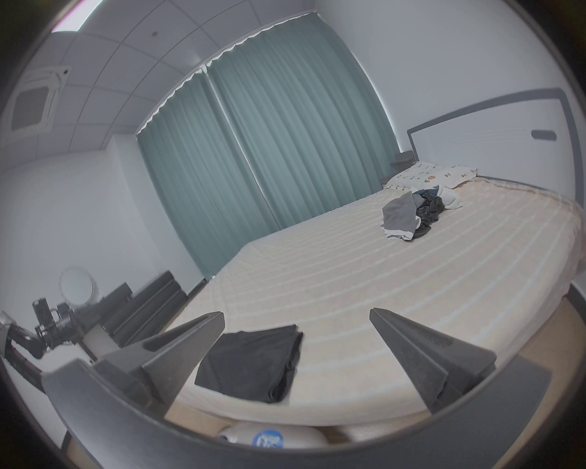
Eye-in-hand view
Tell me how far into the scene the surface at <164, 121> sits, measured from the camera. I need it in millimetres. about 1615 millimetres
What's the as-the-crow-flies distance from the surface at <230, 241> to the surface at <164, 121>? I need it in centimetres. about 211.7 centimetres
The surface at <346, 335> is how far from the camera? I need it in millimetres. about 332 millimetres
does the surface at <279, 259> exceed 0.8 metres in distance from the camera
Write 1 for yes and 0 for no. 1
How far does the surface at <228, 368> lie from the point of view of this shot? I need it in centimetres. about 33.9 centimetres
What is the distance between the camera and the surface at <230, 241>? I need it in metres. about 2.161 metres
